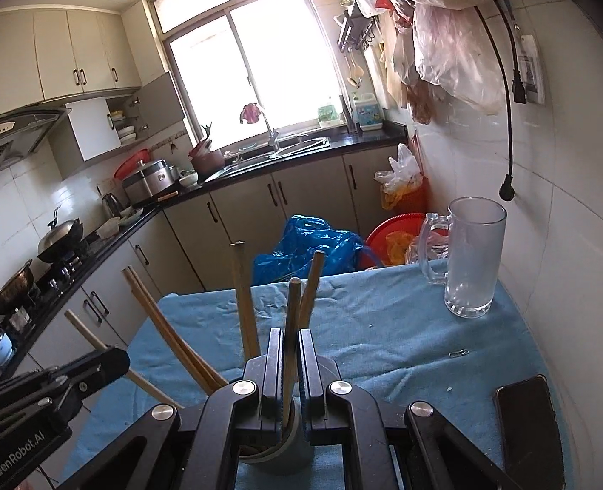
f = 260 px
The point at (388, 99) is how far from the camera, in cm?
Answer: I'd say 115.0 cm.
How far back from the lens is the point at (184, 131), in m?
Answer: Close to 1.709 m.
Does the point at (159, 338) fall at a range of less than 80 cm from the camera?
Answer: Yes
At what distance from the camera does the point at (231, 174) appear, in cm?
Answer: It's 135.8 cm away.
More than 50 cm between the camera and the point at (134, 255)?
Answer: Yes
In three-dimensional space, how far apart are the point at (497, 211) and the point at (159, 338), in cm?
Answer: Roughly 59.8 cm in a straight line.
